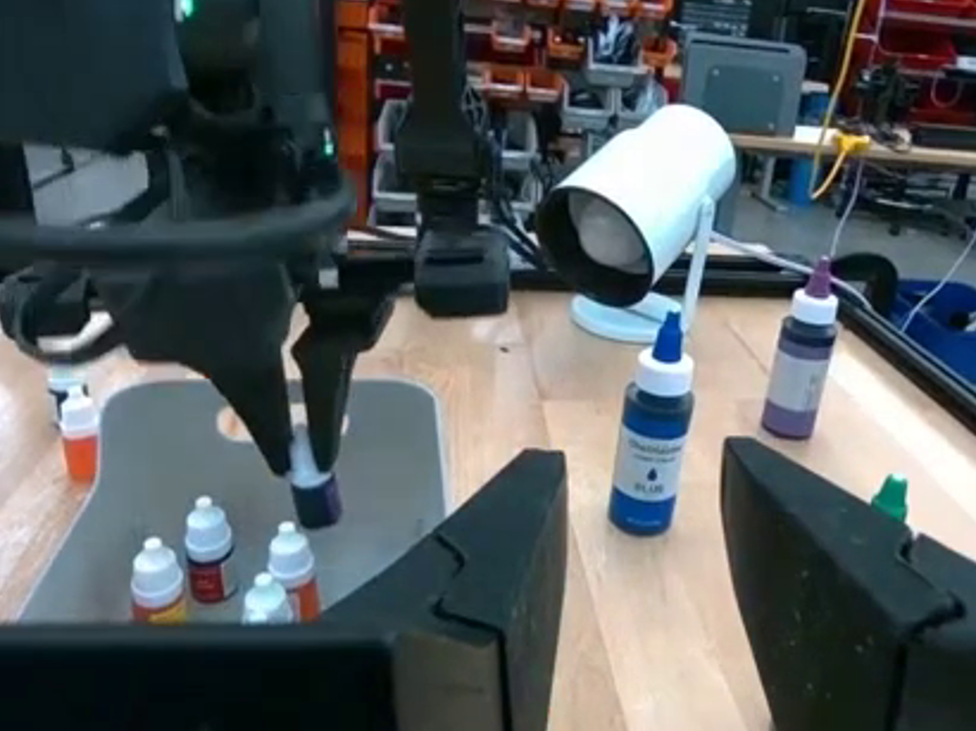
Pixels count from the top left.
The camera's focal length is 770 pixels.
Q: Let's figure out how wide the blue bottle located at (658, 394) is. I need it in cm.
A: 3.1 centimeters or so.
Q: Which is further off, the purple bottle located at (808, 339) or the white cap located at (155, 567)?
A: The purple bottle is further away.
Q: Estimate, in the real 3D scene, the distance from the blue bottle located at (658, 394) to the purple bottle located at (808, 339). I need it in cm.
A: My estimate is 14.4 centimeters.
